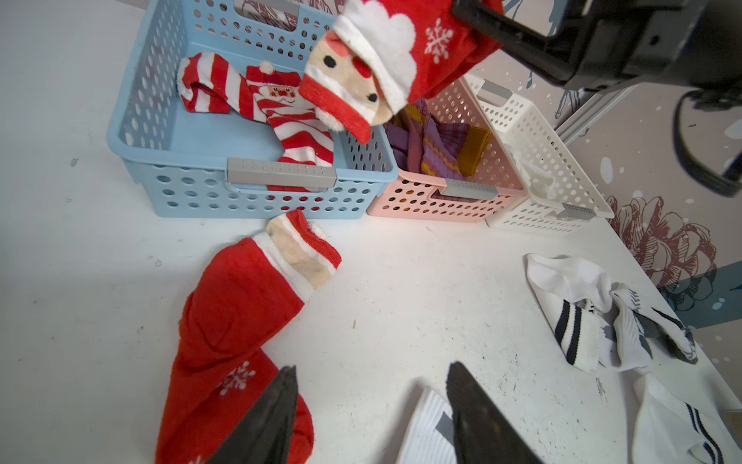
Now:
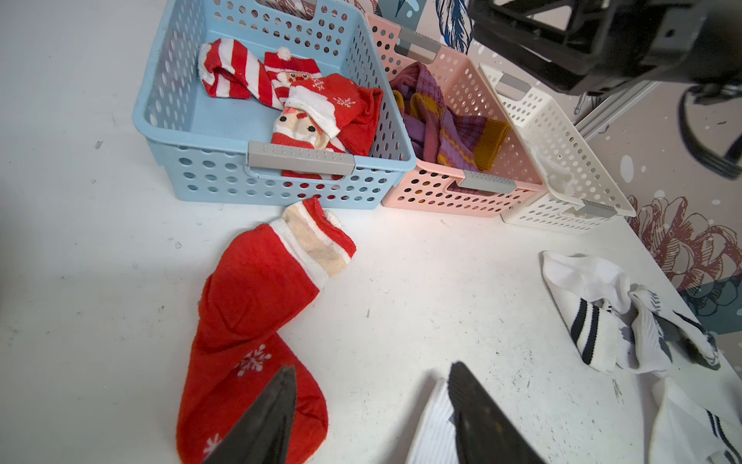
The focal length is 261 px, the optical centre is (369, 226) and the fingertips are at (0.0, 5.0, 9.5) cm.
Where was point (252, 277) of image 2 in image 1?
[235, 293]
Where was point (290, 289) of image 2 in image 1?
[274, 303]
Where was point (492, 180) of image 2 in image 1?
[474, 188]
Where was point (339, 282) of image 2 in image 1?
[324, 294]
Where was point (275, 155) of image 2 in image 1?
[255, 171]
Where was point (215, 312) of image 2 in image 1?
[197, 331]
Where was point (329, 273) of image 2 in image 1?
[313, 285]
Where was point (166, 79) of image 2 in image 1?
[143, 95]
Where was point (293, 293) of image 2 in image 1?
[277, 307]
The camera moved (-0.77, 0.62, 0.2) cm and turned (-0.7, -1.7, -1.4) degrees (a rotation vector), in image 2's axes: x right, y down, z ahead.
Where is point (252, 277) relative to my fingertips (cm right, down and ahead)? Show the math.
Match in image 1: (235, 293)
Lens distortion: small
With the camera's turn undone = (235, 293) rotated by (0.7, 1.7, 1.4) degrees = (243, 286)
Parallax in x = 243 - 252 = -9 px, too small to triangulate
Estimated depth: about 20.6 cm
Right of the camera: about -9.2 cm
Down from the camera: about 3.8 cm
Offset = (right, down, depth) - fingertips = (-9.2, 3.8, 20.6) - (0.0, 5.0, 9.5) = (-9.2, -1.2, 11.1) cm
Would the fingertips close on that exact spot? no
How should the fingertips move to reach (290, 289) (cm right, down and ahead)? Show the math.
Match in image 1: (274, 303)
Lens distortion: small
With the camera's turn undone = (274, 303) rotated by (0.7, 1.7, 1.4) degrees = (281, 297)
Parallax in x = 281 - 290 = -9 px, too small to triangulate
Estimated depth: about 21.9 cm
Right of the camera: about -6.7 cm
Down from the camera: about 4.9 cm
Offset = (right, down, depth) - fingertips = (-6.7, 4.9, 21.9) - (0.0, 5.0, 9.5) = (-6.7, -0.1, 12.4) cm
Would the fingertips close on that exact spot? no
